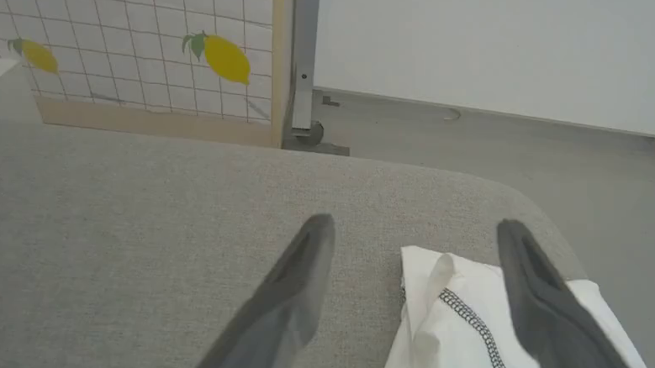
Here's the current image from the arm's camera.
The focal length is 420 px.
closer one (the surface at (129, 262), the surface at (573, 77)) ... The surface at (129, 262).
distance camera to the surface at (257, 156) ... 14.7 inches.
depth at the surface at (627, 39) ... 36.1 inches.
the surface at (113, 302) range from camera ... 9.5 inches.
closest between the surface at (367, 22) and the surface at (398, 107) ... The surface at (367, 22).
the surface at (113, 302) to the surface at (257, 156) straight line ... 6.6 inches.
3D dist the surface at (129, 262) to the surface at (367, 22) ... 32.6 inches.
